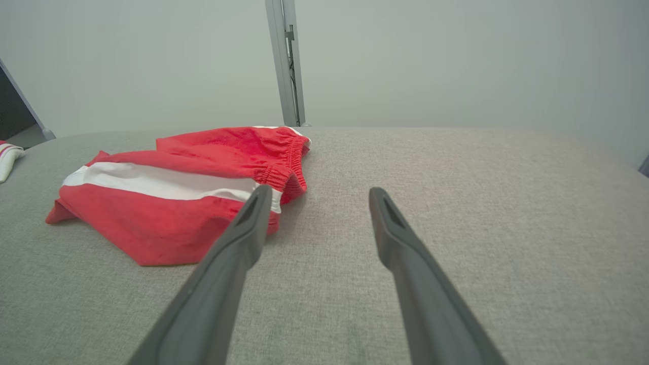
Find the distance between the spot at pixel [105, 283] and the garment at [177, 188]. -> Approx. 94 millimeters
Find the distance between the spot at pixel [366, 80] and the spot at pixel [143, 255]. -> Approx. 619 millimeters
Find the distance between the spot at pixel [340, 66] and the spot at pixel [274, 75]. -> Approx. 180 millimeters
